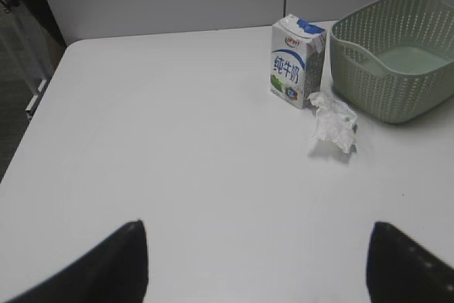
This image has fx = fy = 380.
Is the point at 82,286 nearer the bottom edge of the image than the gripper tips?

Yes.

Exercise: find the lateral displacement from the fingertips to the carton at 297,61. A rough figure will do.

Maybe 6 cm to the right.

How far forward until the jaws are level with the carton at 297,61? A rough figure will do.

40 cm from the fingertips.

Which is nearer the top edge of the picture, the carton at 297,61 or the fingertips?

The carton at 297,61 is closer to the top edge than the fingertips.

